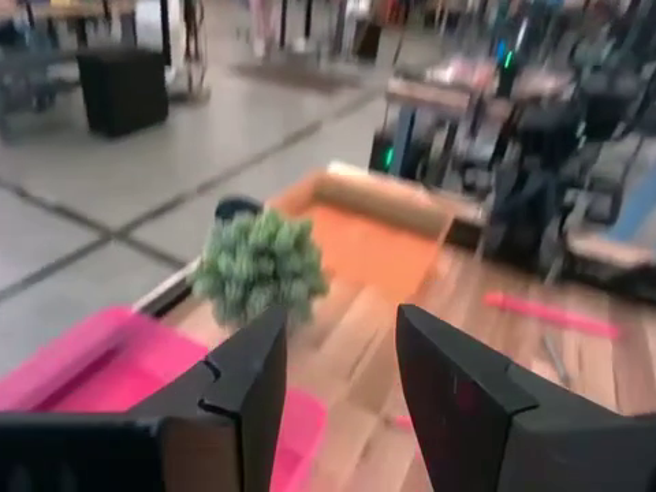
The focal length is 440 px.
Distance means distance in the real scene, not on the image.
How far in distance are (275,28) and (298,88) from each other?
129.8 centimetres

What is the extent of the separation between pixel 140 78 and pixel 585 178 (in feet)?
11.406

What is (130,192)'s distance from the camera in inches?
102.13

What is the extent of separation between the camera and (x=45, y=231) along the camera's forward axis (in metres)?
2.134

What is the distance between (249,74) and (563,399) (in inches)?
216.21

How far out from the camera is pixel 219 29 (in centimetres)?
585.9

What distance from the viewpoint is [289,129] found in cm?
375.9

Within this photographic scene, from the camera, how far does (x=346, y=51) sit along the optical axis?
17.733 feet

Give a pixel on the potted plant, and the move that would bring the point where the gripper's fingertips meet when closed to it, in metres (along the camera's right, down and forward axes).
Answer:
(263, 267), offset (-0.070, 0.001, 0.329)

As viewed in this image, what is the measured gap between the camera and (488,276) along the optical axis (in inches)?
26.69

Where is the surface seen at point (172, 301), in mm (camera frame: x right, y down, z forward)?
(-193, 69, 542)

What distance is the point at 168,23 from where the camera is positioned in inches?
159.24

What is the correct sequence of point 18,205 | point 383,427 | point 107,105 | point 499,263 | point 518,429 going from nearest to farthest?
point 518,429 < point 383,427 < point 499,263 < point 18,205 < point 107,105

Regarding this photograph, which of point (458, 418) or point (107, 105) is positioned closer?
point (458, 418)

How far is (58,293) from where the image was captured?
5.797 feet

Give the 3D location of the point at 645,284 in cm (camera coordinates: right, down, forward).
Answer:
(46.5, 5.7, 66.2)

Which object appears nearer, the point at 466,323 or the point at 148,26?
the point at 466,323

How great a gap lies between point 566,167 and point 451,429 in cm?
51.9
